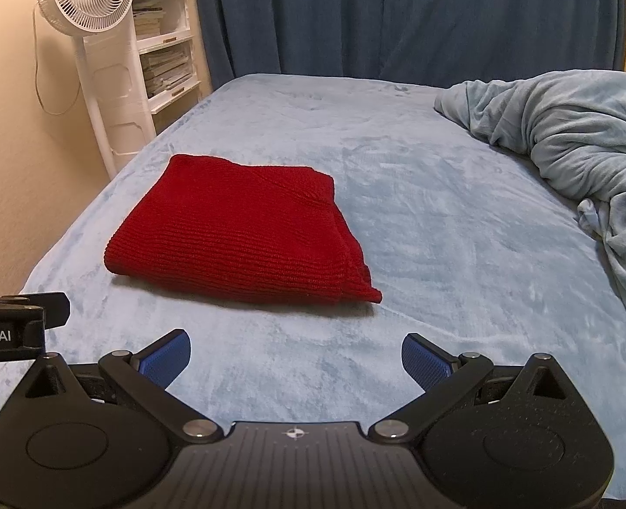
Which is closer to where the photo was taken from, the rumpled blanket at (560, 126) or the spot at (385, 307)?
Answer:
The spot at (385, 307) is closer.
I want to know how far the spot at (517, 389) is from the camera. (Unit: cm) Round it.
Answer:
I'd estimate 7 centimetres.
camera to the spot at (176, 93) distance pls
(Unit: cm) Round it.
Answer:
Its depth is about 113 centimetres.
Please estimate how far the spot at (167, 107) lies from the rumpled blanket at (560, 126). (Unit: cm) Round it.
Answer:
Best guess: 132 centimetres.
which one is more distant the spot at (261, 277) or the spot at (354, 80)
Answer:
That's the spot at (354, 80).
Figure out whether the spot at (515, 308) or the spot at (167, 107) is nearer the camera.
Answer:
The spot at (515, 308) is nearer the lens.
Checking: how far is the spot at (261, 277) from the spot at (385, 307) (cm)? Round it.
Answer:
Best guess: 15 centimetres.
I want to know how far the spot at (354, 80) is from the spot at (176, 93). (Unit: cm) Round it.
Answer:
Just about 74 centimetres.
